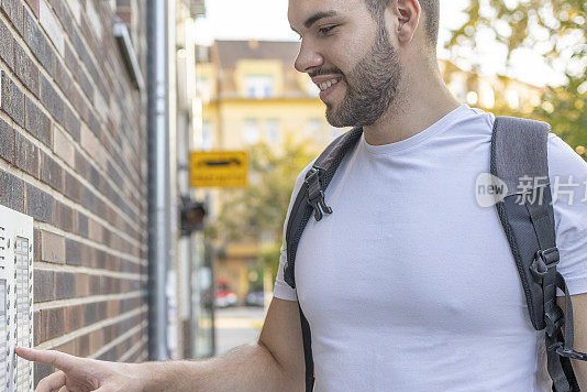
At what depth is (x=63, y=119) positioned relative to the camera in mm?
2372

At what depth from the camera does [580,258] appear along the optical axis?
1959 mm

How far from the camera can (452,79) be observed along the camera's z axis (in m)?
8.67

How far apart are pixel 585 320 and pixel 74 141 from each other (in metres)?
1.35

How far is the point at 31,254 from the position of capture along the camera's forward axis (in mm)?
1856

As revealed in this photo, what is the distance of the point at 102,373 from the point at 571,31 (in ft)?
16.9

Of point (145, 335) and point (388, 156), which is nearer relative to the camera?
point (388, 156)

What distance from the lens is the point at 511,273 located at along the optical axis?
6.50ft

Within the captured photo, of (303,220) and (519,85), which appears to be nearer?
(303,220)

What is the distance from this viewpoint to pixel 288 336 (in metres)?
2.42

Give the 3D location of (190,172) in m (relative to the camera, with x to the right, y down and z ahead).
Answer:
(-1.18, -0.27, 11.41)

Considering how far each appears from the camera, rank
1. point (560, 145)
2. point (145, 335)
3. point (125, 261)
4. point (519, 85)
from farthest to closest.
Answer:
1. point (519, 85)
2. point (145, 335)
3. point (125, 261)
4. point (560, 145)

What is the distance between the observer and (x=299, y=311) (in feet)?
7.86

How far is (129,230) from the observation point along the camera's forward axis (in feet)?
15.3

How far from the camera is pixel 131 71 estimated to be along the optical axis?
4646 mm

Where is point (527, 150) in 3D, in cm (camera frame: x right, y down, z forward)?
(48, -9, 204)

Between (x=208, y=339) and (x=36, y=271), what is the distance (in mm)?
21422

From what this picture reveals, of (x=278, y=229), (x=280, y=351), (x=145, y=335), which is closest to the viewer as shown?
(x=280, y=351)

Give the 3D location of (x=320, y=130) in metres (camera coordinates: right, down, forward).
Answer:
(1.57, -3.81, 57.98)

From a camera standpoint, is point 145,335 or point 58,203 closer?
point 58,203

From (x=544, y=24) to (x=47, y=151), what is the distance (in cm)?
610

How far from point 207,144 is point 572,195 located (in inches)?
2260

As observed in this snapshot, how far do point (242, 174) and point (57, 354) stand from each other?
9.34 metres
